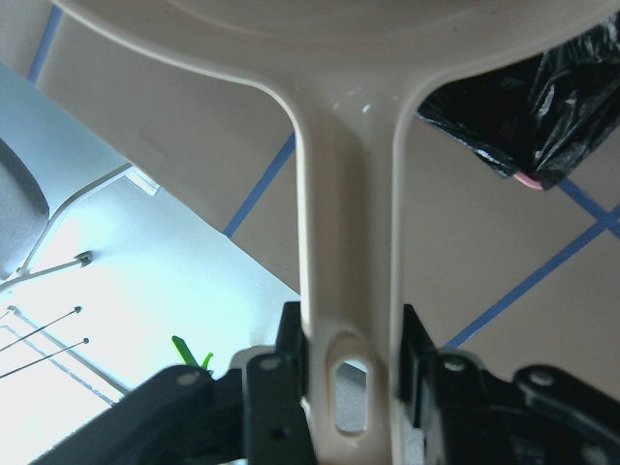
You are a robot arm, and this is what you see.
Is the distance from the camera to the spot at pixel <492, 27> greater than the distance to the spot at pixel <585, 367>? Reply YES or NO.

NO

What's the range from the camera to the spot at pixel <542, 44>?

~122mm

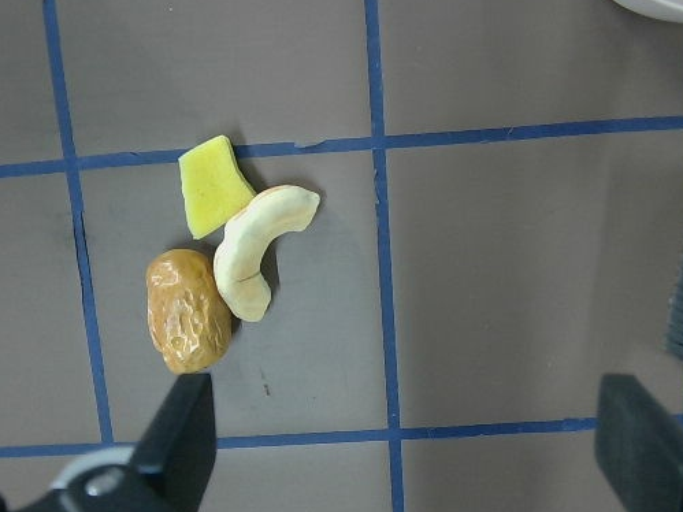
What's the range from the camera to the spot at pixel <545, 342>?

~493mm

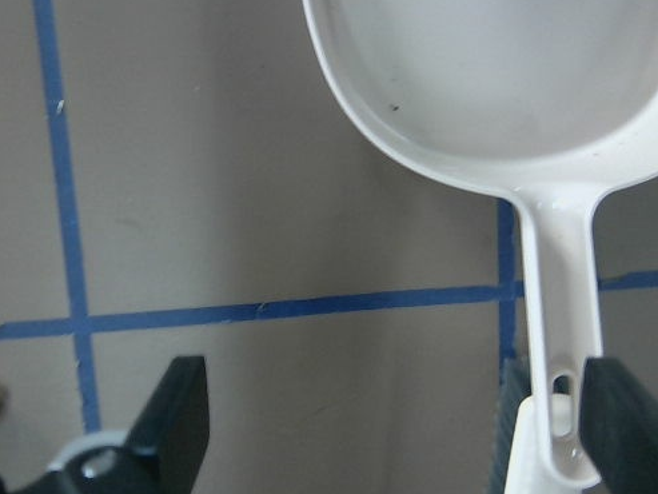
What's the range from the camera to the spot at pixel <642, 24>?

~322mm

